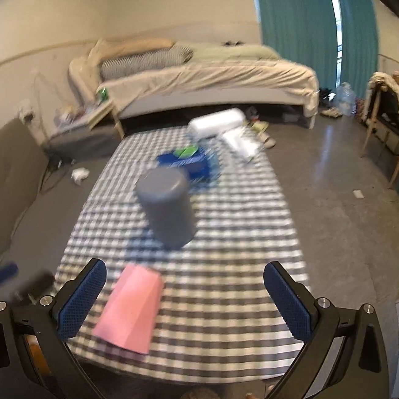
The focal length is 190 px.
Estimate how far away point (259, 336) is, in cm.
16.8
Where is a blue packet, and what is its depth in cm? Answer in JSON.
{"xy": [186, 161], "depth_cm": 31.2}
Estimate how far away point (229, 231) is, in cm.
27.7
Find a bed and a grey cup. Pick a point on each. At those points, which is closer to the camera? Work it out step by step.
Bed: at (201, 80), depth: about 127.0 cm
Grey cup: at (168, 209), depth: about 21.7 cm
Comparison: 21.7 < 127.0
Closer to the camera: grey cup
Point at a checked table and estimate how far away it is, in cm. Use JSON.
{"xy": [232, 276], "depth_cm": 22.8}
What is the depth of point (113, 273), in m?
0.254
